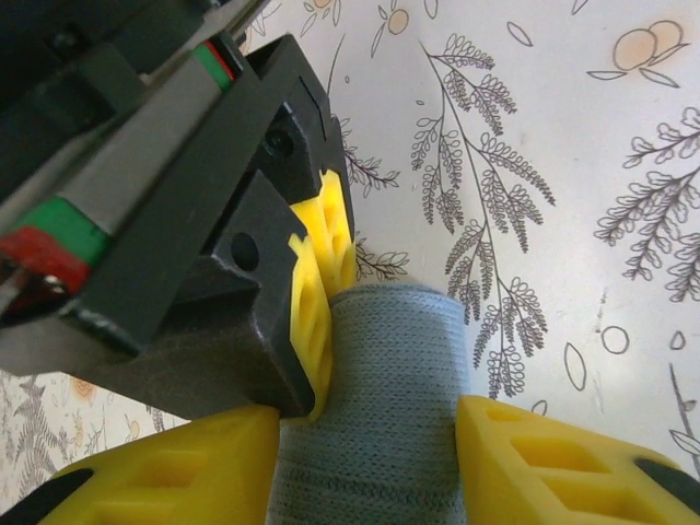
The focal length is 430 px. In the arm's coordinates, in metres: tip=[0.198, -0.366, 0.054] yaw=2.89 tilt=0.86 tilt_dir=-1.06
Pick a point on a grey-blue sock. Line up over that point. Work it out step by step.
Grey-blue sock: pixel (375, 462)
Spot straight below the gripper: (369, 416)
Offset right in the picture: about 0.002 m
Offset up in the picture: about -0.009 m
Picture right, in the arm's axes = (cos(yaw), sin(yaw)) = (cos(2.89), sin(2.89)) = (-0.969, 0.249)
Picture up, in the arm's axes = (-sin(yaw), cos(yaw)) = (-0.249, -0.969)
Move = offset right * picture right + offset up * picture up = 0.002 * (-0.969, 0.249) + (-0.009) * (-0.249, -0.969) = (0.000, 0.009) m
New position = tip + move = (0.198, -0.366) + (0.000, 0.009) = (0.198, -0.357) m
Distance to move = sqrt(0.000^2 + 0.009^2) = 0.009 m
Lined up before the move (within 0.02 m)? 0.009 < 0.02, so yes
